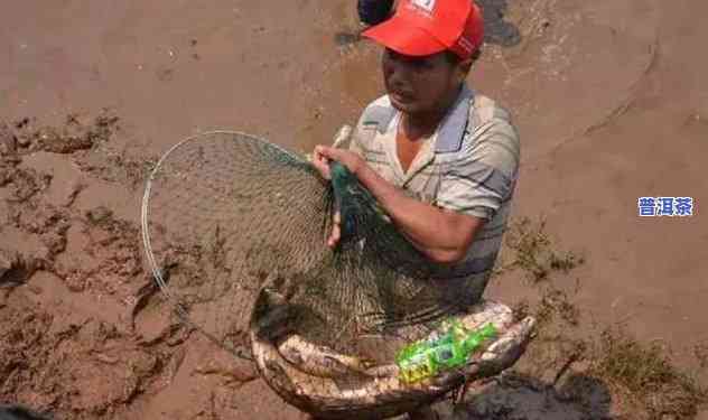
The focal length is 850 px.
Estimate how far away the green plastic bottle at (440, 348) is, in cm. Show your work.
Opposite edges: (398, 376), (493, 323)
Actual span ≈ 31.5 cm
Apparent span = √((493 - 398)² + (376 - 323)²) = 109 px
Depth = focal length · actual span / apparent span = 850 · 31.5 / 109 = 245.6 cm
